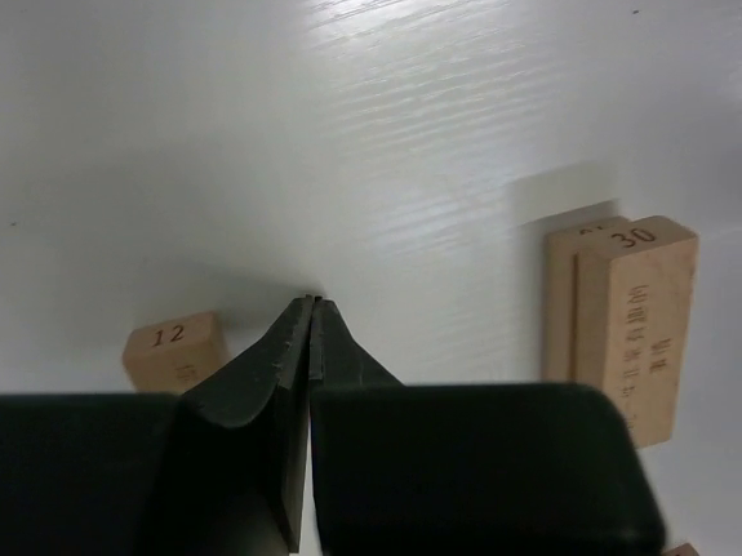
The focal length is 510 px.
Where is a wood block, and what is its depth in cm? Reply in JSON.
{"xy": [636, 266], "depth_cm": 12.8}
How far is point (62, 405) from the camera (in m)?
0.034
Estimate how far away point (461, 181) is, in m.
0.139
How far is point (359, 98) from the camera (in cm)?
12.5
